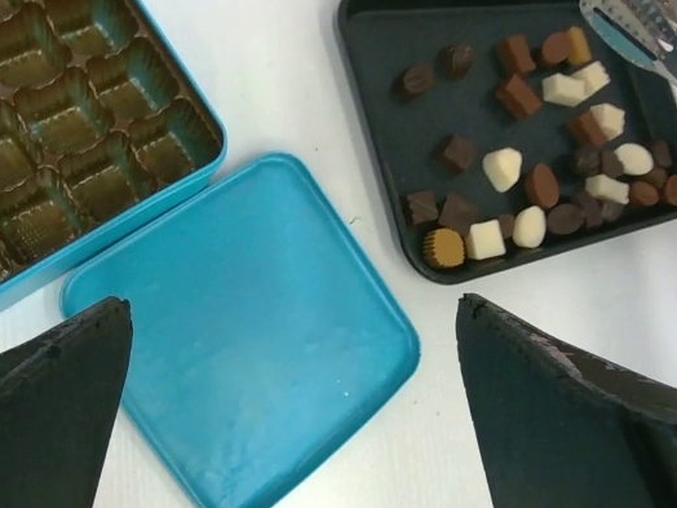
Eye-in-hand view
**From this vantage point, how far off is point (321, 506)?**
14.3in.

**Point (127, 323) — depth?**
5.6in.

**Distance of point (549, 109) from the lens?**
20.1in.

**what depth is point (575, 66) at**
21.0in.

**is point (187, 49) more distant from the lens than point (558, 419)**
Yes.

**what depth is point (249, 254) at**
14.5in.

